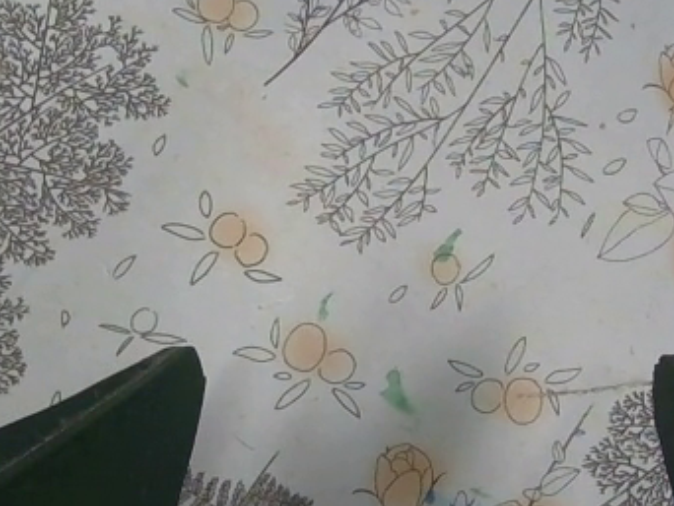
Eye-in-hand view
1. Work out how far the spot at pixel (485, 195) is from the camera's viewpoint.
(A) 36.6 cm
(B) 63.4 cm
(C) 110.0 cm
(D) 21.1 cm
(D)
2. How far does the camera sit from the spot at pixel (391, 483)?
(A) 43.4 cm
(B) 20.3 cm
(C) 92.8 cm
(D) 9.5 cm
(B)
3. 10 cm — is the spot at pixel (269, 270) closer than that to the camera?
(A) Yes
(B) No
(B)
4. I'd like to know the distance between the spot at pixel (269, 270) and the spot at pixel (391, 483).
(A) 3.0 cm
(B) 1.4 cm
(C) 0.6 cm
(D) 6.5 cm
(D)
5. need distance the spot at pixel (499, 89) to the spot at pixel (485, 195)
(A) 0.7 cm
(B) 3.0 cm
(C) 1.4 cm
(B)
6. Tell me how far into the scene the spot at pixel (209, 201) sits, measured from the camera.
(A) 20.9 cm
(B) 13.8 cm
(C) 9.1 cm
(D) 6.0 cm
(A)
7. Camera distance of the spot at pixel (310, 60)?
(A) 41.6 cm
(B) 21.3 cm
(B)
